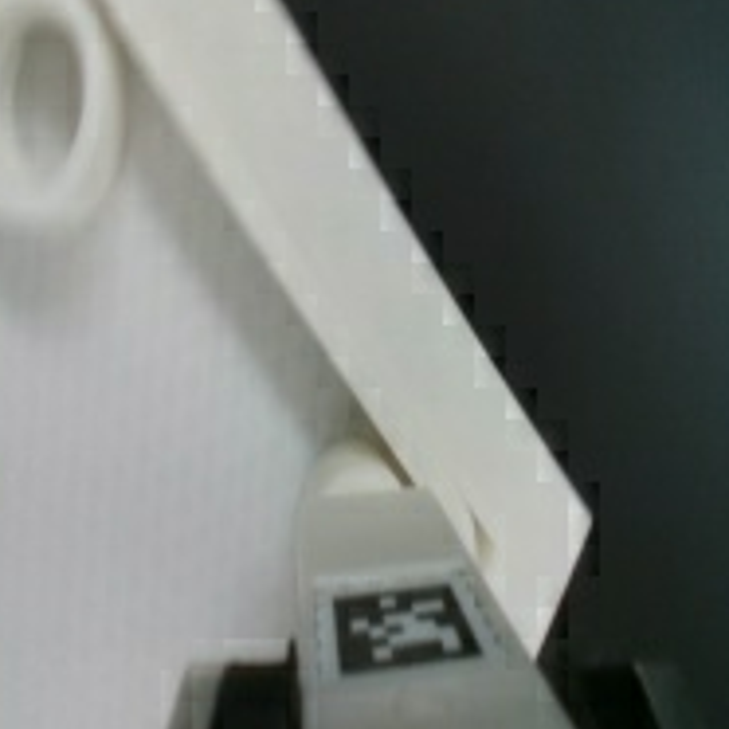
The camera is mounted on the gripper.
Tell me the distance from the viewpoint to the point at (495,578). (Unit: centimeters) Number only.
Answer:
16
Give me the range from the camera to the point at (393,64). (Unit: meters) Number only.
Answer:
0.18
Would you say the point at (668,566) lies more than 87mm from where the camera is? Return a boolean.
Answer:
true
